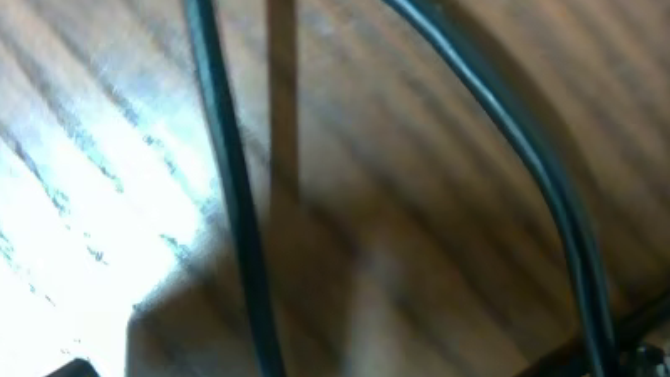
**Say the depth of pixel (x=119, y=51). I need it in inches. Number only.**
4

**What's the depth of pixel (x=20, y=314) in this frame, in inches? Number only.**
4

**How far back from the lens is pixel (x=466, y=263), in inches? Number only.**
4

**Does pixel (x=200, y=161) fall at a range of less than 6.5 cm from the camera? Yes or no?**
no

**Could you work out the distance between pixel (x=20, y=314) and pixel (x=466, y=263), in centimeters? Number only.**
9

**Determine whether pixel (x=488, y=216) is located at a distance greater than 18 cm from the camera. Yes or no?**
no

